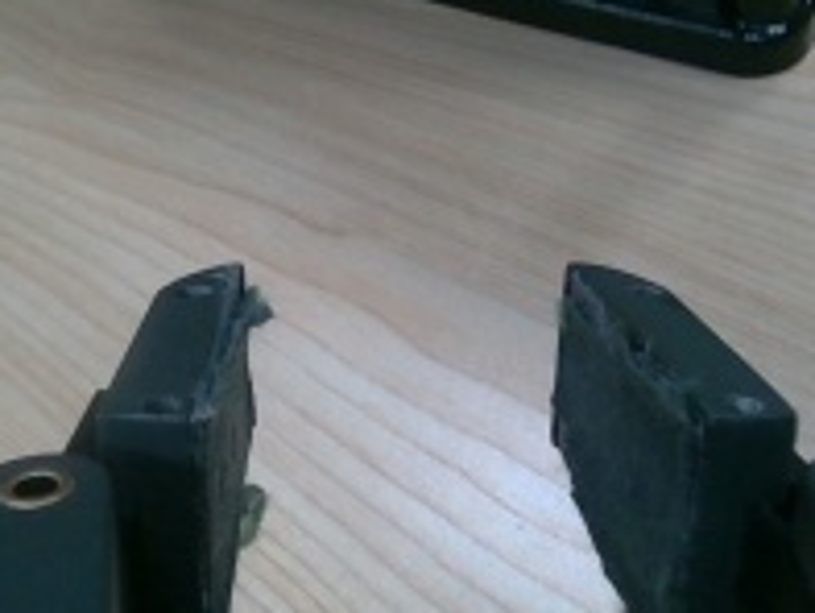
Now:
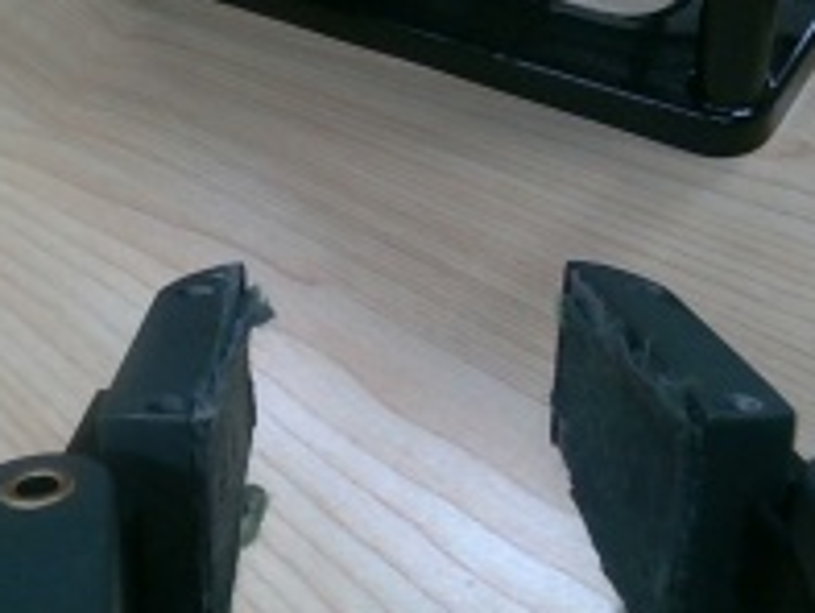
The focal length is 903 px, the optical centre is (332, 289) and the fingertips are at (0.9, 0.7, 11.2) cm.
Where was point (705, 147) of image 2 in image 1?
[740, 67]
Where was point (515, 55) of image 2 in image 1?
out of view
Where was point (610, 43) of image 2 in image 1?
out of view
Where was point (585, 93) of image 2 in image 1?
[610, 21]
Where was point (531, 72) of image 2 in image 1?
[551, 3]
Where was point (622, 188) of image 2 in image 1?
[653, 116]
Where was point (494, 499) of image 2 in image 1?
[539, 441]
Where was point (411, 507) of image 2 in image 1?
[456, 454]
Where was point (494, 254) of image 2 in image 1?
[524, 193]
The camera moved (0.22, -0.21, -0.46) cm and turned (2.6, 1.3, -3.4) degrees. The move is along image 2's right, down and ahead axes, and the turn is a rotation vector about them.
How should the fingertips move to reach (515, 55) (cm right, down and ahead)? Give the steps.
Match in image 1: out of view, so can't triangulate
Estimated depth: about 25.3 cm
Right of the camera = (x - centre x) * depth / focal length = (515 - 332) * 25.3 / 903 = 5.1 cm
Down from the camera = (y - centre y) * depth / focal length = (55 - 289) * 25.3 / 903 = -6.6 cm
Offset = (right, down, depth) - fingertips = (5.1, -6.6, 25.3) - (0.9, 0.7, 11.2) = (4.2, -7.3, 14.1) cm
If I closed now, would that point be between the fingertips? no
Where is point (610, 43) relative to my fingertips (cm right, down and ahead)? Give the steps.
Match in image 1: out of view, so can't triangulate
Estimated depth: about 24.5 cm
Right of the camera = (x - centre x) * depth / focal length = (610 - 332) * 24.5 / 903 = 7.5 cm
Down from the camera = (y - centre y) * depth / focal length = (43 - 289) * 24.5 / 903 = -6.7 cm
Offset = (right, down, depth) - fingertips = (7.5, -6.7, 24.5) - (0.9, 0.7, 11.2) = (6.6, -7.4, 13.3) cm
If I closed now, would that point be between the fingertips? no
